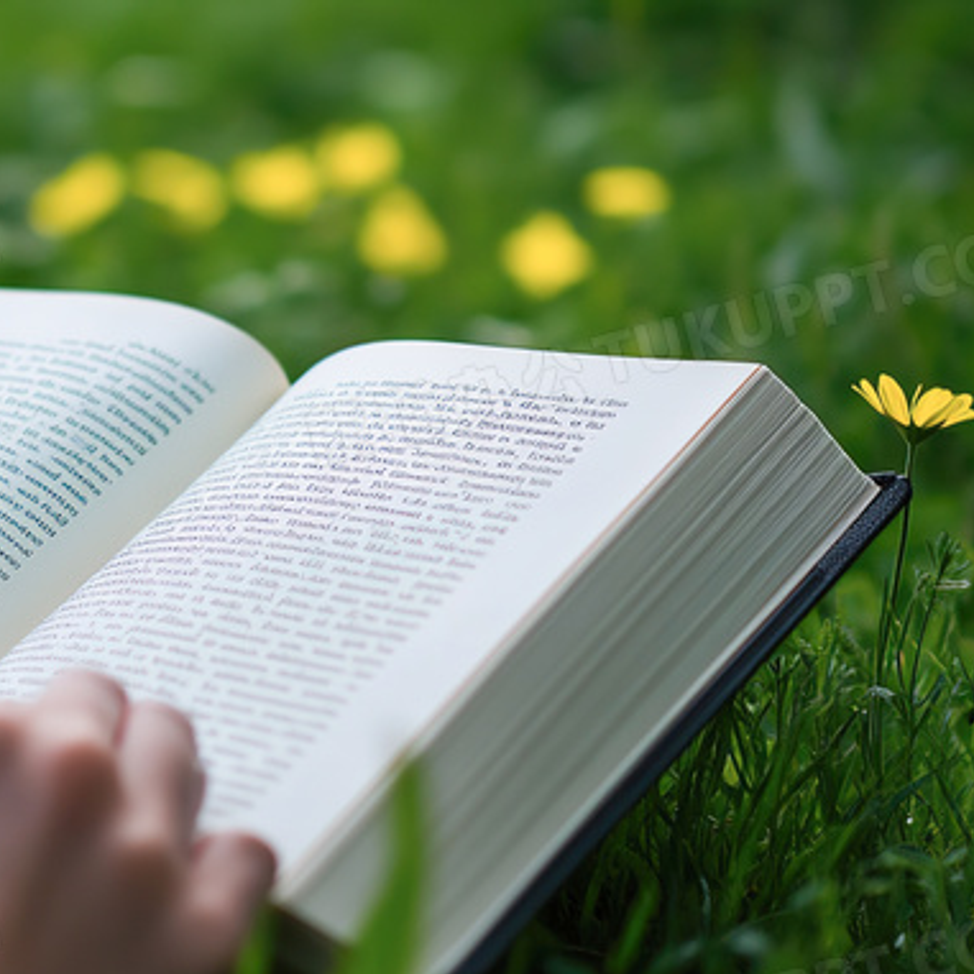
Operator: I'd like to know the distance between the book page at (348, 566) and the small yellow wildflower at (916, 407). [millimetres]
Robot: It's about 155 millimetres.
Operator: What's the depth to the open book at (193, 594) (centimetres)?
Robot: It's 66.0 centimetres away.
